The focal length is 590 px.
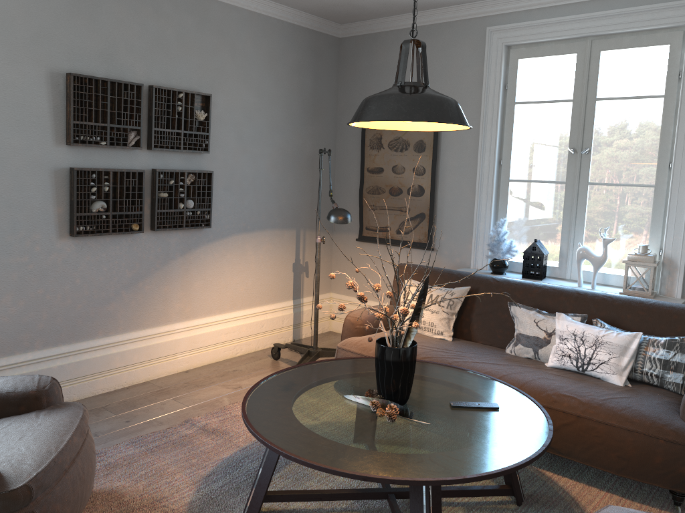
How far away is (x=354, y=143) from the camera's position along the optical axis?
5232 millimetres

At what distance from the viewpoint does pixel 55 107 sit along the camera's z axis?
344 cm

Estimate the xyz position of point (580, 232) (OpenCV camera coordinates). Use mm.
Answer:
(1639, -137, 4088)

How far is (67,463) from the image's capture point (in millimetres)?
2147

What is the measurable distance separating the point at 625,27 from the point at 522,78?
0.73 m

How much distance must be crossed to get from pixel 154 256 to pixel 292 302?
1441 millimetres

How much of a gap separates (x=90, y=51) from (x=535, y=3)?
294 centimetres

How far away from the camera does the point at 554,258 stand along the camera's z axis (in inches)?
166

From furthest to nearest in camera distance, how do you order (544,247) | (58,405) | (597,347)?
(544,247) > (597,347) > (58,405)

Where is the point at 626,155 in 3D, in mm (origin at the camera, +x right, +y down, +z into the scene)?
(1850, -635, 3865)

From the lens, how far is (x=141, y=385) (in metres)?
3.98

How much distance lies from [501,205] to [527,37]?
119cm

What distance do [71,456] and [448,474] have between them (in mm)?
1370

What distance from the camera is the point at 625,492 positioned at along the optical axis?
2817mm

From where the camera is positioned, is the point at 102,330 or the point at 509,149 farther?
the point at 509,149

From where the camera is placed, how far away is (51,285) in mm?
3537

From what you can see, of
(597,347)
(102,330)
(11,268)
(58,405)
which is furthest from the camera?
(102,330)

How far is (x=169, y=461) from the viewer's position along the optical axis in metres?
2.91

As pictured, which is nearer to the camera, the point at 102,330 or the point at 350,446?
the point at 350,446

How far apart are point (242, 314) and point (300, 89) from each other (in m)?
1.92

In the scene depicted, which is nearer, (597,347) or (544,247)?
(597,347)

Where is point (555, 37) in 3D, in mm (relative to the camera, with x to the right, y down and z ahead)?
(1453, -1472, 4045)

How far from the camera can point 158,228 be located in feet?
13.2
